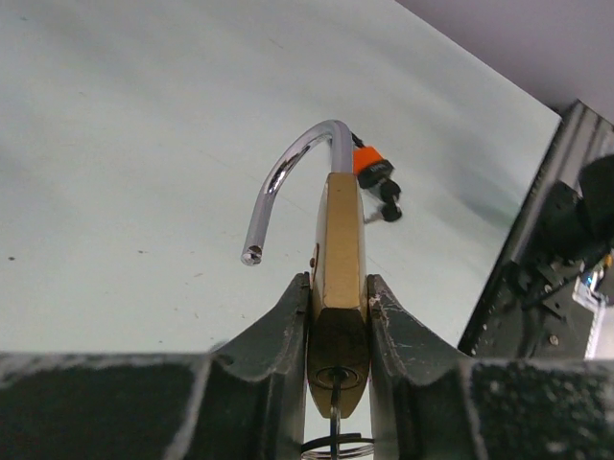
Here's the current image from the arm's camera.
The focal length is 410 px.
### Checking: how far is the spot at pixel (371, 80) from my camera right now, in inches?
22.0 inches

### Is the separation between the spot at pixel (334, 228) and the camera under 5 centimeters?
no

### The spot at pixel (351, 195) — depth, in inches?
4.7 inches

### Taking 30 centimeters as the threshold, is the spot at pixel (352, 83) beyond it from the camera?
yes

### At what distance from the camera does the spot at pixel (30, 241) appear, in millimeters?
371 millimeters

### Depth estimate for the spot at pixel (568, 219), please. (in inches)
17.4 inches

